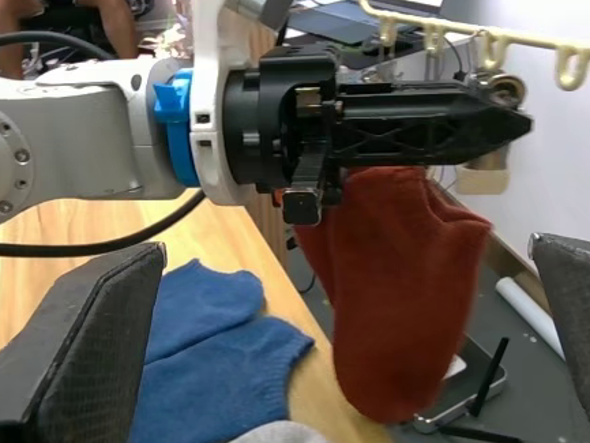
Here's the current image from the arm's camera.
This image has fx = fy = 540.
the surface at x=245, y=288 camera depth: 0.469m
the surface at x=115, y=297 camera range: 0.080m
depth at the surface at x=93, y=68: 0.223m
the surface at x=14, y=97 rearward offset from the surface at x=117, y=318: 0.124m
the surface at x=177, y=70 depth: 0.231m
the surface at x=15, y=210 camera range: 0.223m
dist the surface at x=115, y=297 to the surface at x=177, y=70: 0.172m
